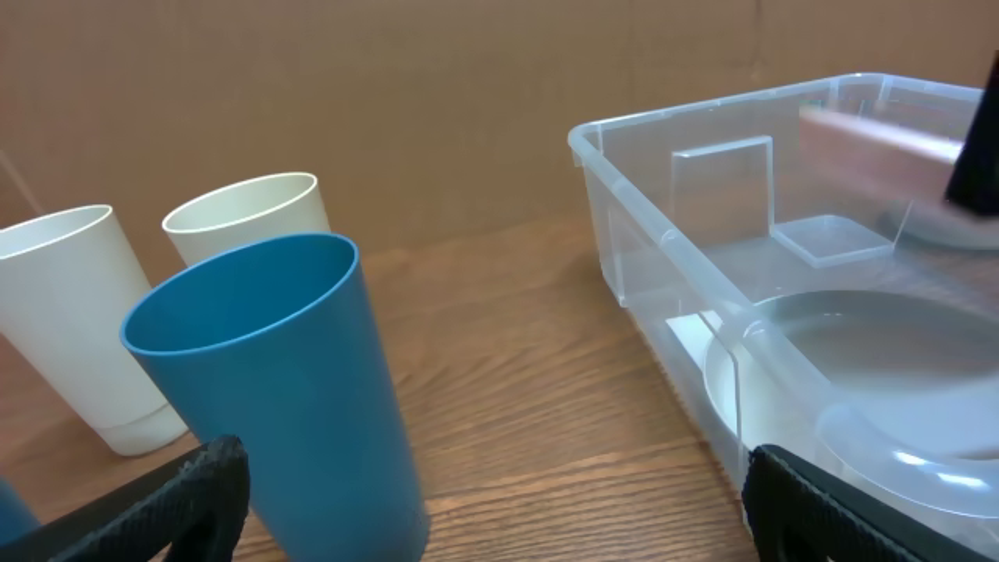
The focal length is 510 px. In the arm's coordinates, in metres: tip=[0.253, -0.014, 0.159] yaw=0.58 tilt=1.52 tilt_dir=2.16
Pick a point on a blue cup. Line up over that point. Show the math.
Blue cup: pixel (314, 403)
Going straight down, the gripper lands: below the image
Error right in the image ~ -0.075 m
Error up in the image ~ 0.072 m
Image right, in the arm's axes = (cos(yaw), sin(yaw)) = (cos(0.58), sin(0.58)) = (0.836, 0.548)
Image up, in the arm's axes = (-sin(yaw), cos(yaw)) = (-0.548, 0.836)
Move = error right * image right + error up * image up = -0.075 * (0.836, 0.548) + 0.072 * (-0.548, 0.836) = (-0.102, 0.019) m
New position = tip + move = (0.253, -0.014) + (-0.102, 0.019) = (0.151, 0.005) m
Distance to move = sqrt((-0.102)**2 + 0.019**2) = 0.104 m
Lined up already (within 0.02 m)? 0.104 >= 0.02, so no
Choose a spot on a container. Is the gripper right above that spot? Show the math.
Container: pixel (817, 313)
Going straight down, the gripper lands: below the image
Error right in the image ~ 0.211 m
Error up in the image ~ 0.248 m
Image right, in the arm's axes = (cos(yaw), sin(yaw)) = (cos(0.58), sin(0.58)) = (0.836, 0.548)
Image up, in the arm's axes = (-sin(yaw), cos(yaw)) = (-0.548, 0.836)
Move = error right * image right + error up * image up = 0.211 * (0.836, 0.548) + 0.248 * (-0.548, 0.836) = (0.040, 0.323) m
New position = tip + move = (0.253, -0.014) + (0.040, 0.323) = (0.293, 0.309) m
Distance to move = sqrt(0.040**2 + 0.323**2) = 0.325 m
Lined up (within 0.02 m)? 0.325 >= 0.02, so no
